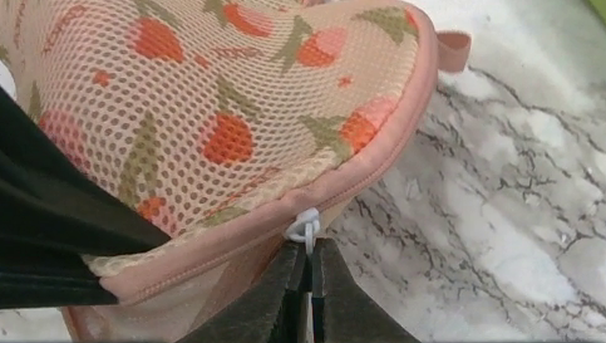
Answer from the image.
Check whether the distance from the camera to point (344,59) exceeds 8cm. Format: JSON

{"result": true}

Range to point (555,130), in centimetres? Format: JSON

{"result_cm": 25.7}

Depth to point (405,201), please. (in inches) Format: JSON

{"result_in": 10.3}

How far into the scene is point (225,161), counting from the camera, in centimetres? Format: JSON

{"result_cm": 14.7}

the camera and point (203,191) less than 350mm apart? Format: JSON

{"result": true}

